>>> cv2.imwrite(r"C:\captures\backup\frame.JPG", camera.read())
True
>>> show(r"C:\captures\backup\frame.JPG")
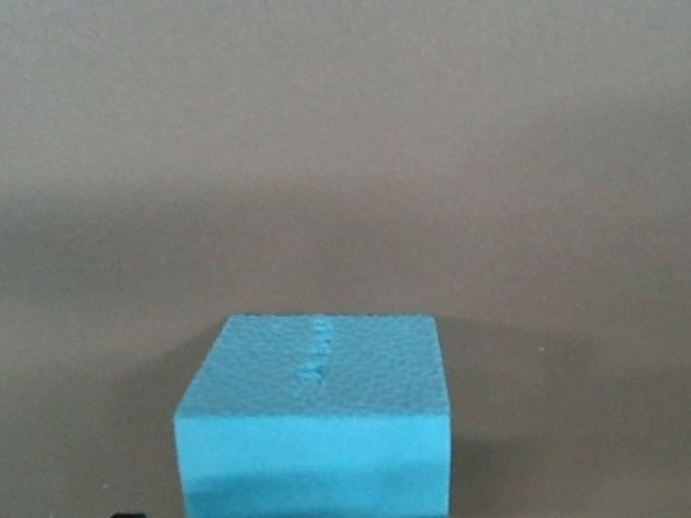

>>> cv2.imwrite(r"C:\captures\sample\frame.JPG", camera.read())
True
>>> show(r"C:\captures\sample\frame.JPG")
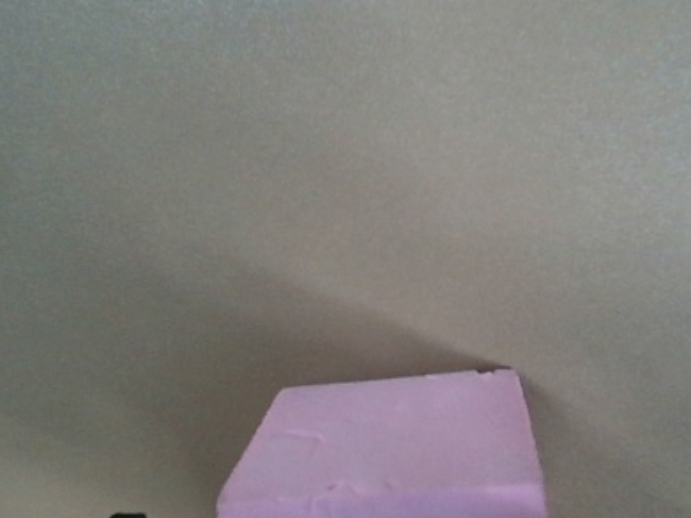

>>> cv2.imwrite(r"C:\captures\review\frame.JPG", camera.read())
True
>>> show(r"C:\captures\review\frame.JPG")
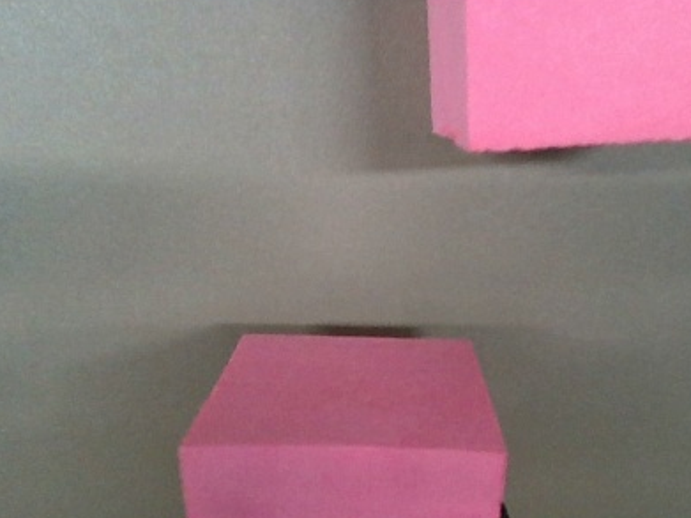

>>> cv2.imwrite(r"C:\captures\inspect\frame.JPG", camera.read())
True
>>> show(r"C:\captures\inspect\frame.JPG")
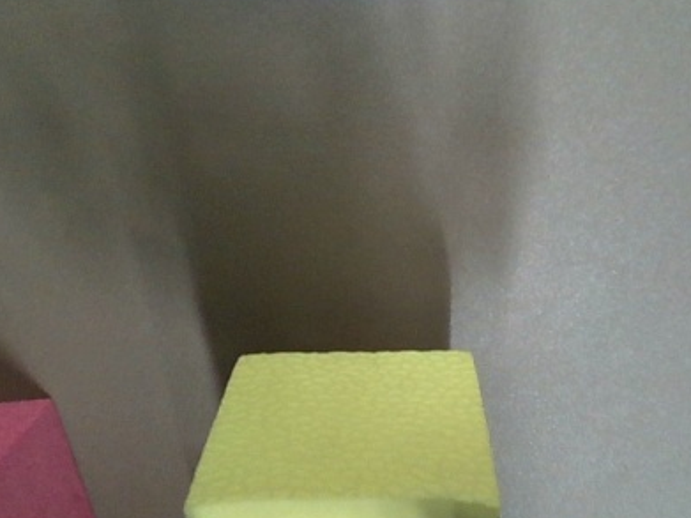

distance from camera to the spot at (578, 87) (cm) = 16.7
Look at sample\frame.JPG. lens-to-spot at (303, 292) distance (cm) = 18.1
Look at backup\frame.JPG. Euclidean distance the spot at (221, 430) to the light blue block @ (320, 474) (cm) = 2.2
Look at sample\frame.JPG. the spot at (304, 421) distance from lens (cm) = 16.0
